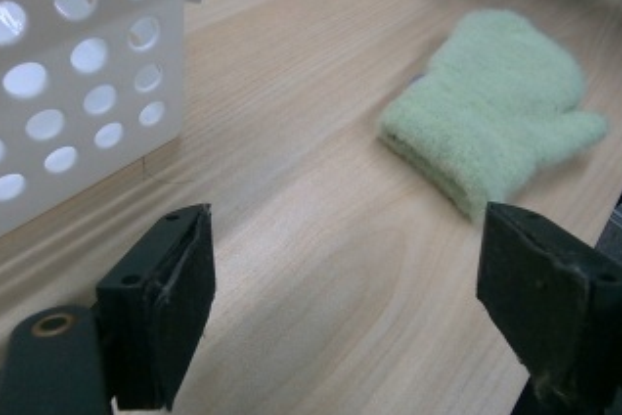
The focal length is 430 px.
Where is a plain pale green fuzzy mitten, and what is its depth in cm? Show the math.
Pixel: (484, 124)
Opposite edges: (433, 58), (549, 163)
Apparent span = √((549 - 433)² + (163 - 58)²) = 156 px
True span ≈ 6.5 cm
Depth = focal length × true span / apparent span = 430 × 6.5 / 156 = 17.9 cm
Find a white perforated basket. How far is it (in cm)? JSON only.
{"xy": [51, 38], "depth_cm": 9.0}
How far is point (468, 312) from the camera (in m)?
0.145
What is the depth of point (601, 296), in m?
0.063
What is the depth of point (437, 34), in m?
0.232
